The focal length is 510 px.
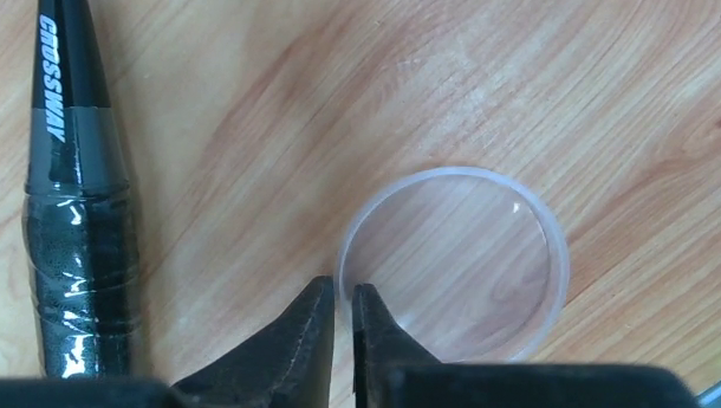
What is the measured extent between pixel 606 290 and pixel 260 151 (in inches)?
4.36

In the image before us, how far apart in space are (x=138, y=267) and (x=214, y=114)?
0.048m

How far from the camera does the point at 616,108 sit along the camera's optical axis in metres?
0.139

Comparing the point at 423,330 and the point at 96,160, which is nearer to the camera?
the point at 96,160

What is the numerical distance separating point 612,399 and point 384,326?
0.231ft

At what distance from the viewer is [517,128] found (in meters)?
0.140

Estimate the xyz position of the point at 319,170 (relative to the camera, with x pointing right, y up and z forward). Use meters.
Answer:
(-0.011, 0.009, 0.142)

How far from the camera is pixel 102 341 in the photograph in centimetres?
13.2

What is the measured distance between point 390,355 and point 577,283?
0.089 m

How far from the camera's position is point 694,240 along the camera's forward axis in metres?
0.149

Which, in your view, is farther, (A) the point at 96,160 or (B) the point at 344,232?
(B) the point at 344,232

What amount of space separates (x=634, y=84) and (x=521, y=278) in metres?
0.062

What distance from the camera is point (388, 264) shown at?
0.149 meters

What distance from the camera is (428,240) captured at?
0.147m

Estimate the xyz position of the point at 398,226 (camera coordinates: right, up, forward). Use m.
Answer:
(0.011, -0.007, 0.146)

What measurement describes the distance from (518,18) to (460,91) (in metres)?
0.023

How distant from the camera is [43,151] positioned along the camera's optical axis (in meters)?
0.120

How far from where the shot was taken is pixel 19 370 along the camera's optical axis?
0.157 m

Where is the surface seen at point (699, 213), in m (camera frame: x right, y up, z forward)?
(0.099, -0.003, 0.146)

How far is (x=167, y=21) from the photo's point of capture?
0.132 metres
